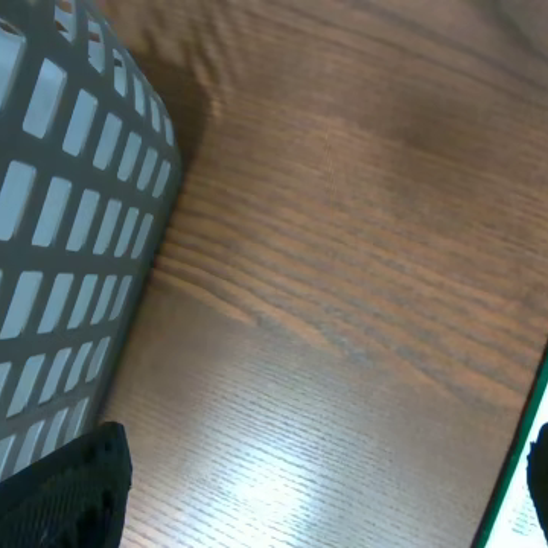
Q1. how far is the grey slotted basket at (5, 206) off the gripper line vertically in the hand cam
I need it in cm. Answer in JSON. Use signs: + is down.
A1. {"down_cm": -2.2}

Q2. Give me the depth of the grey slotted basket. I need it in cm. Answer in JSON.
A2. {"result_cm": 15.8}

Q3. Do we move right or left to line up with the grey slotted basket? Answer in JSON.
A3. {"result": "left"}

